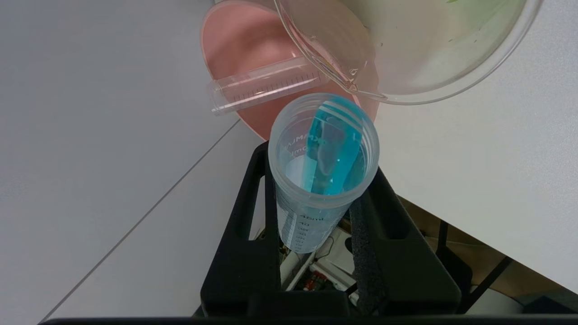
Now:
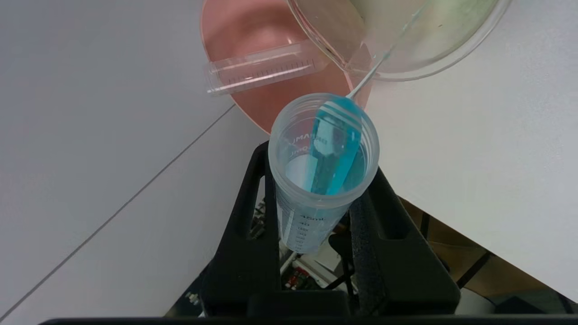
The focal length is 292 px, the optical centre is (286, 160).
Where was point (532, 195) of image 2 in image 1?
[561, 203]
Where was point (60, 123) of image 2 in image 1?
[66, 149]
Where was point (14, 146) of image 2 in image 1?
[22, 176]
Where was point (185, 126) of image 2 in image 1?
[192, 143]
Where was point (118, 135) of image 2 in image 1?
[125, 157]
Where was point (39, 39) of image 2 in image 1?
[41, 69]
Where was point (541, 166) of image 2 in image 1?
[570, 172]
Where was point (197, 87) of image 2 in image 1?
[202, 103]
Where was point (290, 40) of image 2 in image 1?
[294, 54]
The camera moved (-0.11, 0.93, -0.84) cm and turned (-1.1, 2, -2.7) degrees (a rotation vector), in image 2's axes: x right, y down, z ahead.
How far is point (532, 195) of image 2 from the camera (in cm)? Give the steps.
In image 1: (561, 203)
Lens distortion: small
Corrected for the turn = (561, 203) rotated by (1.1, -2, 2.7) degrees = (540, 208)
Disparity in y = 208 - 195 = 13 px
Pixels from centre = 208 - 160 = 48 px
Depth = (focal length · move down - pixels from centre · move ahead) / disparity = (292 · 0.93 - 48 · (-0.84)) / 13 = (271.56 - (-40.32)) / 13 = 311.88 / 13 = 24.0 cm
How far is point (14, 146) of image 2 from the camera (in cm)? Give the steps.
In image 1: (22, 176)
Lens distortion: small
Corrected for the turn = (22, 176) rotated by (1.1, -2, 2.7) degrees = (3, 158)
Disparity in y = 158 - 146 = 12 px
Pixels from centre = 158 - 160 = -2 px
Depth = (focal length · move down - pixels from centre · move ahead) / disparity = (292 · 0.93 - (-2) · (-0.84)) / 12 = (271.56 - 1.68) / 12 = 269.88 / 12 = 22.5 cm
